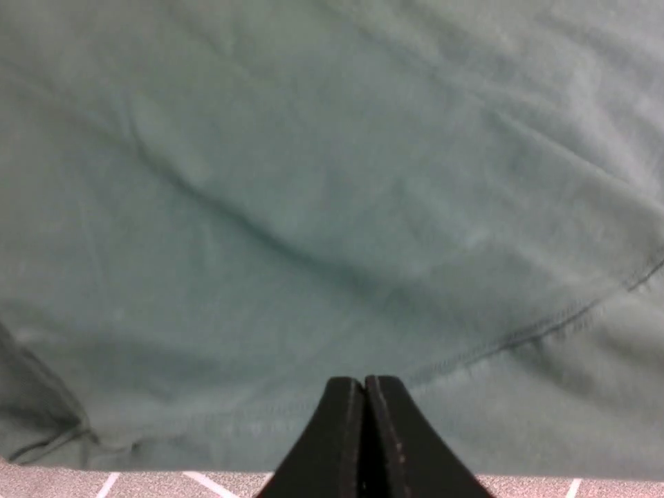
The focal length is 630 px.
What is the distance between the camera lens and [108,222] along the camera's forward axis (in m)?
0.256

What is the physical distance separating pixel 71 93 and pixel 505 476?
0.779ft

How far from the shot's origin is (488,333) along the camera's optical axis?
0.228 metres

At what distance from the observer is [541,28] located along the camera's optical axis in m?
0.285

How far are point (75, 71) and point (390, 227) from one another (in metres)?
0.157

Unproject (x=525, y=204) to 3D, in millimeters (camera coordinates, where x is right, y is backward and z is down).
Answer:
(77, -249, -18)

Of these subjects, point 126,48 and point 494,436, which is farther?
point 126,48

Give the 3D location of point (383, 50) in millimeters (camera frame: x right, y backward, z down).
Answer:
(23, -283, -89)

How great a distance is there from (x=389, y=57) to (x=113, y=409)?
7.28 inches

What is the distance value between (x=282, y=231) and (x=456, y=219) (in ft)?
0.226

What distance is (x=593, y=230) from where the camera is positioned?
0.242m

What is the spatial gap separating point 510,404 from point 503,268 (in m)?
0.050

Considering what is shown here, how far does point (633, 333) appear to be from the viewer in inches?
8.99

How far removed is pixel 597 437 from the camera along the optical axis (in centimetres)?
21.9

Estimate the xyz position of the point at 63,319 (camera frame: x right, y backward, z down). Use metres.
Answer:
(-0.103, -0.243, 0.027)

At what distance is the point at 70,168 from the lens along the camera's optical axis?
0.871 ft

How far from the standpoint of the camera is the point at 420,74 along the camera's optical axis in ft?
0.913

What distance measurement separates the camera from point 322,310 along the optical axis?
237 mm

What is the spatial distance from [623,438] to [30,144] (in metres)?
0.261
